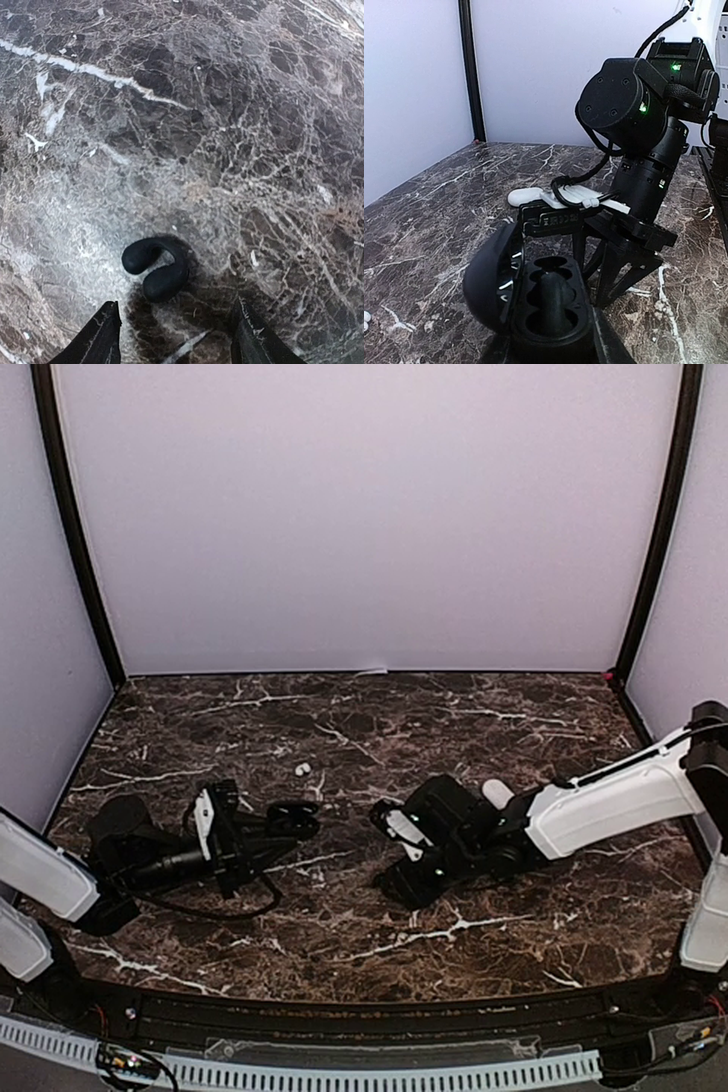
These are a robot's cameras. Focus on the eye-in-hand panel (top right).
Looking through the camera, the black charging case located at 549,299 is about 70 mm away.
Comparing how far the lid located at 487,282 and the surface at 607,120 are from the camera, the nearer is the lid located at 487,282.
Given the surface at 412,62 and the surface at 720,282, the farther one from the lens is the surface at 412,62.
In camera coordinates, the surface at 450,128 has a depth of 802 mm.
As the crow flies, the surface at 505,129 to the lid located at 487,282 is 878 mm.
